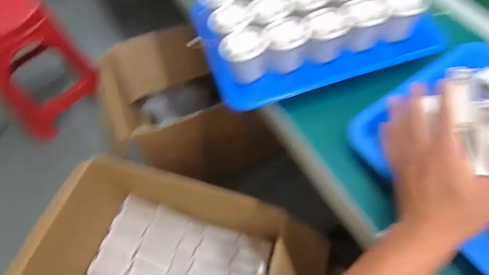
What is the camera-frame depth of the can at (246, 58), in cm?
48.3
